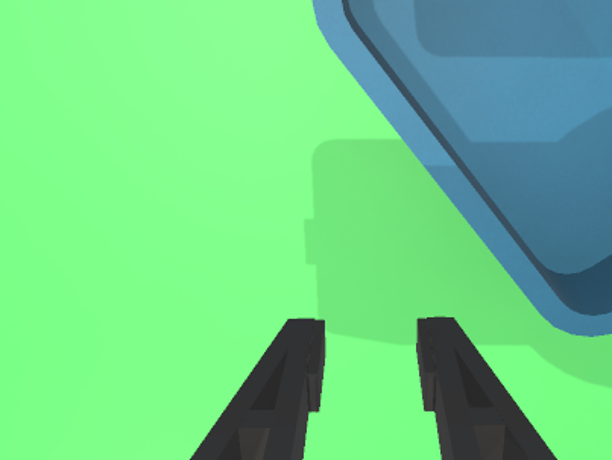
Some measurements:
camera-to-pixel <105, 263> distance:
153mm.
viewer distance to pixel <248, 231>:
144mm.
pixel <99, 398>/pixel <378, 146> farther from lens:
Pixel <99, 398>.
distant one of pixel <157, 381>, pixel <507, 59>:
Pixel <157, 381>.
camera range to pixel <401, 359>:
154mm.
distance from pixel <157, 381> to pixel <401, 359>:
66mm.
